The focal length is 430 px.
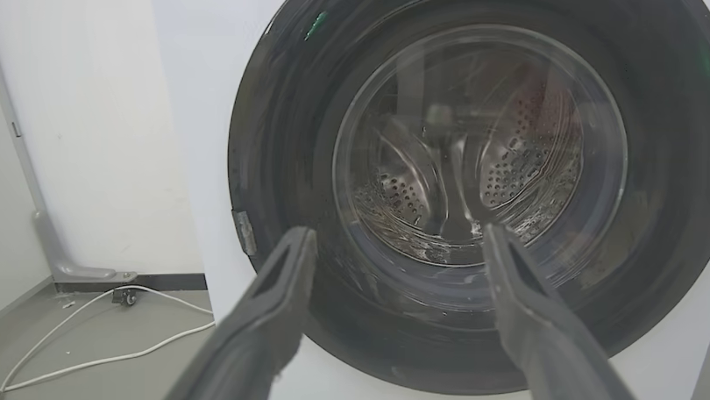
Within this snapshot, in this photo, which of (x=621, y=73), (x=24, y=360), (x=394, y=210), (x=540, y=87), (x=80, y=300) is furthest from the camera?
(x=80, y=300)

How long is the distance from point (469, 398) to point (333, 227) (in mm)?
290

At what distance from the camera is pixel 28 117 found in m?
1.102

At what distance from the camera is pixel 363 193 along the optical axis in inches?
19.28

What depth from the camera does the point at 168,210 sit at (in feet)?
3.795

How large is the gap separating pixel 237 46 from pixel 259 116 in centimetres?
6.9

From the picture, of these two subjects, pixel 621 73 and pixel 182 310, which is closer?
pixel 621 73

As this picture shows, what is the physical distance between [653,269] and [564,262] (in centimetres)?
9.2

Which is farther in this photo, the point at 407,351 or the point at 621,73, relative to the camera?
the point at 407,351

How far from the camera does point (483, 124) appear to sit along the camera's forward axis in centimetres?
46.3

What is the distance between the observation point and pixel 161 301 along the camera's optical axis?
1194 mm

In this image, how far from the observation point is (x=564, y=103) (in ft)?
1.434

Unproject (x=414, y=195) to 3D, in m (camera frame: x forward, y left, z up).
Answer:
(0.504, -0.070, 0.006)

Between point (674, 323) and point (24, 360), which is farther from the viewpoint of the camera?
point (24, 360)

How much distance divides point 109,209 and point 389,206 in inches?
36.81

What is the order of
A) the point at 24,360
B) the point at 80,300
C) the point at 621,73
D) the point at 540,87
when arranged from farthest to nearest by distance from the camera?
the point at 80,300 > the point at 24,360 > the point at 540,87 > the point at 621,73

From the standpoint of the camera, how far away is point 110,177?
1.139 meters

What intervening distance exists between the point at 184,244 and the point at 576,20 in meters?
1.078

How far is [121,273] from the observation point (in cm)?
121.3

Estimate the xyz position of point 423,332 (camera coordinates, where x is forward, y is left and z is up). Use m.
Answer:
(0.482, -0.078, -0.151)

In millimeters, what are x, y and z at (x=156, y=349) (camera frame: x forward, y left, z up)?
(1003, 437, -332)

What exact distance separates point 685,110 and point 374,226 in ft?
1.099

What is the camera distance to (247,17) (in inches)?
15.94
